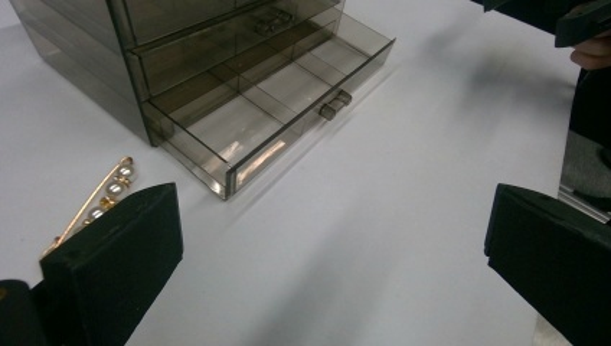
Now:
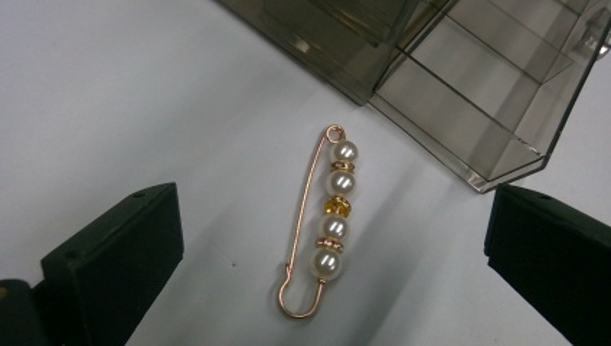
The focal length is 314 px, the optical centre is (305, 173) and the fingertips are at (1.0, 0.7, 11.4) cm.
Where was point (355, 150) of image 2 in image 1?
[132, 170]
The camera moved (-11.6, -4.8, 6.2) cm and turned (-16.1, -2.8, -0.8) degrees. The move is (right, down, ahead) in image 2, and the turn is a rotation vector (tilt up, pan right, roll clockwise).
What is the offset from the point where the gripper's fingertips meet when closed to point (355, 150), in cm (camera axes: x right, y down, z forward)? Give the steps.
In image 1: (132, 170)
Lens distortion: small
Corrected for the turn = (132, 170) rotated by (16.1, 2.8, 0.8) degrees = (145, 78)
Shift in x = 145 - 355 = -210 px
Pixels from centre = 145 - 305 = -160 px
Depth = (focal length * move right - pixels from centre * move ahead) / shift = (314 * (-11.6) - (-160) * 6.2) / (-210) = (-3642.4 - (-992)) / (-210) = -2650.4 / (-210) = 12.6 cm
Right of the camera = (x - centre x) * depth / focal length = (355 - 305) * 12.6 / 314 = 2.0 cm
Down from the camera = (y - centre y) * depth / focal length = (150 - 173) * 12.6 / 314 = -0.9 cm
Offset = (right, down, depth) - fingertips = (2.0, -0.9, 12.6) - (1.0, 0.7, 11.4) = (1.0, -1.6, 1.2) cm
Between the fingers? no
